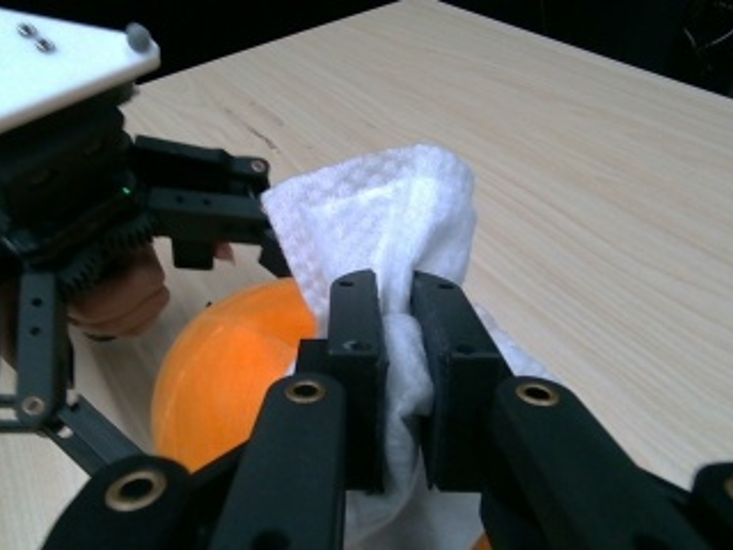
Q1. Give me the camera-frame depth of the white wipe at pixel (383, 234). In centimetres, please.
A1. Roughly 12.2 cm

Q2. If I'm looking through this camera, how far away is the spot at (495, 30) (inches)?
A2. Roughly 21.7 in

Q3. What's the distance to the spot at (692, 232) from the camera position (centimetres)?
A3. Roughly 31.8 cm

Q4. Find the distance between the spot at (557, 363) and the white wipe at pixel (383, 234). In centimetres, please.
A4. Roughly 16.9 cm

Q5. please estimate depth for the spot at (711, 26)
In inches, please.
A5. Roughly 58.7 in

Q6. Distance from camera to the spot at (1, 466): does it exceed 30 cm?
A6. No

